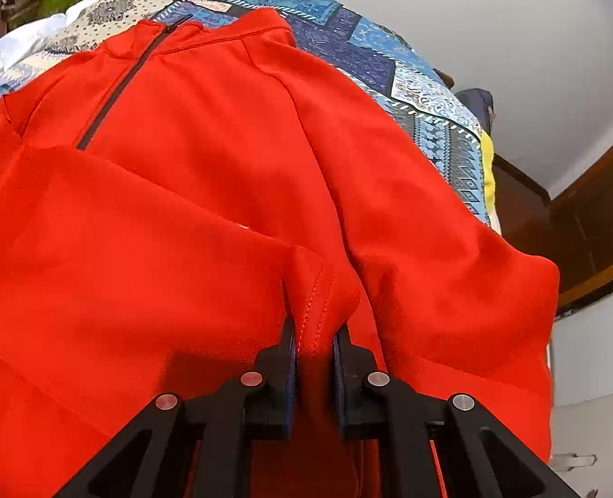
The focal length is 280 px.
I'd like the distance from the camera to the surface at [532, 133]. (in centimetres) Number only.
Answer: 115.4
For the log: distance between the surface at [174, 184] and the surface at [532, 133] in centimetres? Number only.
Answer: 185.8
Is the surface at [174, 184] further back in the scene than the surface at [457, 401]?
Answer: yes
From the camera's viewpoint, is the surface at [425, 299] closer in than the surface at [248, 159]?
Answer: yes
